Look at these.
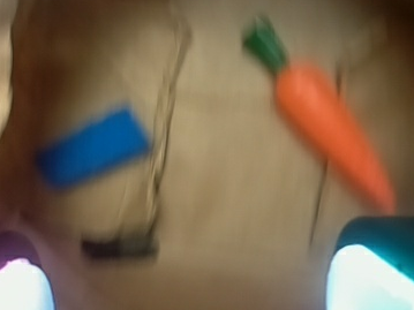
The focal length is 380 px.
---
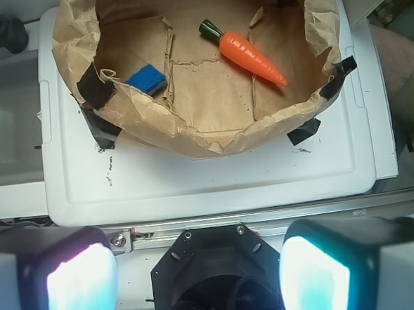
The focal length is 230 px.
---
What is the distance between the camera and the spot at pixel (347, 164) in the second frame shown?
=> 29.1 cm
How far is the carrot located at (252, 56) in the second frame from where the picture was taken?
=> 27.0 cm
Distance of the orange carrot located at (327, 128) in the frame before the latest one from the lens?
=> 21.8 cm
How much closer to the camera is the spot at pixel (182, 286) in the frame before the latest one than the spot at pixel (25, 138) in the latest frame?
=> 4.1 cm
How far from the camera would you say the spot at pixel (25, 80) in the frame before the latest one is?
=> 23.2 cm
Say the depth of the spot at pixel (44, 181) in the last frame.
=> 27.7 cm
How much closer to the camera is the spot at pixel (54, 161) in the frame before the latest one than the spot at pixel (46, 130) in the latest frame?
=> 5.5 cm
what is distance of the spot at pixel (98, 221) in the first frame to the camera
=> 23.9 cm
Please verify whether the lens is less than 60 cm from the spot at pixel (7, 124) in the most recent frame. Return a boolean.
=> True
